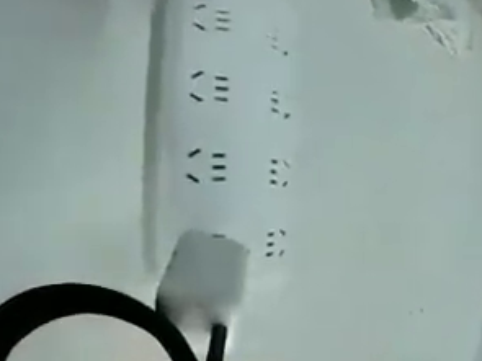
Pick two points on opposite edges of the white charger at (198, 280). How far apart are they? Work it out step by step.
Actual size ~ 3.5 cm
Edge pixels: (165, 270), (241, 295)
Apparent size = sqrt((241 - 165)**2 + (295 - 270)**2) = 80 px
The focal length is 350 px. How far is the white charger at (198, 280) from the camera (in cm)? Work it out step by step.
Depth = focal length * actual size / apparent size = 350 * 3.5 / 80 = 15.3 cm
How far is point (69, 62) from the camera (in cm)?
17.2
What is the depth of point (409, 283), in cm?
40.7
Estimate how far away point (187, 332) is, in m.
0.141
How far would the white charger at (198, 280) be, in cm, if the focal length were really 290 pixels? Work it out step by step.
Depth = focal length * actual size / apparent size = 290 * 3.5 / 80 = 12.7 cm
